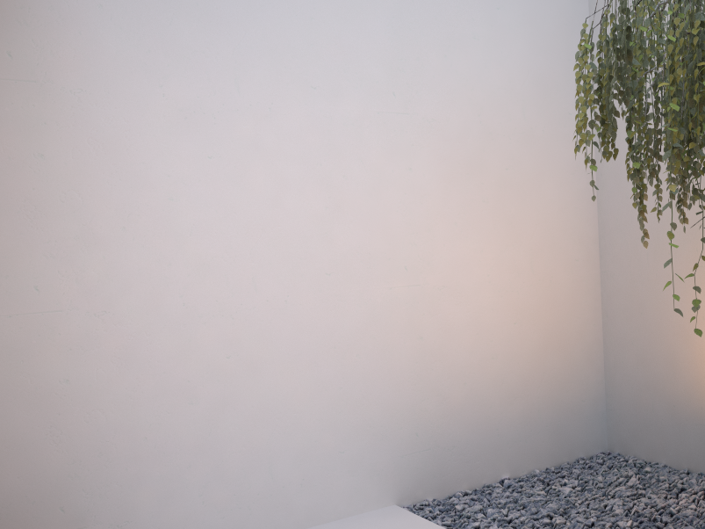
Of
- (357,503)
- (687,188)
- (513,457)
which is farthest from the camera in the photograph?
(513,457)

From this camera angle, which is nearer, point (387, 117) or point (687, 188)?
point (687, 188)

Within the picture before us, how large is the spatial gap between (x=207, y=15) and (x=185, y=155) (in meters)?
0.62

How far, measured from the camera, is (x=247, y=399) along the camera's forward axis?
3601 mm

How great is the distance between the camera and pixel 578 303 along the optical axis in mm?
4353

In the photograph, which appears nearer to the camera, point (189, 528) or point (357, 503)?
point (189, 528)

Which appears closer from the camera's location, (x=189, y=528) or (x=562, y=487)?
(x=189, y=528)

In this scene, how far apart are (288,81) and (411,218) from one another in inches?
33.6

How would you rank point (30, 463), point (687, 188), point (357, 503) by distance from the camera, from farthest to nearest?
point (357, 503) > point (30, 463) > point (687, 188)

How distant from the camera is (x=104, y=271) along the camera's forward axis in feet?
11.2

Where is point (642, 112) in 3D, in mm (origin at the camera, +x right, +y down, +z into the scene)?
(875, -491, 2232)

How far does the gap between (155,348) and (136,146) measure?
2.75ft

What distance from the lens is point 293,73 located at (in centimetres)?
376

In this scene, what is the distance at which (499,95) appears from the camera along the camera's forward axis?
13.8 feet

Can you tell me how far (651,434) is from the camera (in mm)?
4027

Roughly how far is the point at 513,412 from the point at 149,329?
1.92 meters

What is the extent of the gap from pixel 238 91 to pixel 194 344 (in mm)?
1131

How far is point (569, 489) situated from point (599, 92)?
2322 mm

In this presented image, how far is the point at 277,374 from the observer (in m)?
3.66

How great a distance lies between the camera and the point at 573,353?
170 inches

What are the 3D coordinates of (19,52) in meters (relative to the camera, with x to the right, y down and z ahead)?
(-1.20, -0.78, 3.37)

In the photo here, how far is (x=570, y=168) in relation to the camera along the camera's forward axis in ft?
14.3

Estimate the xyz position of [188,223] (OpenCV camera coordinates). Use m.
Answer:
(-0.67, -0.16, 3.55)
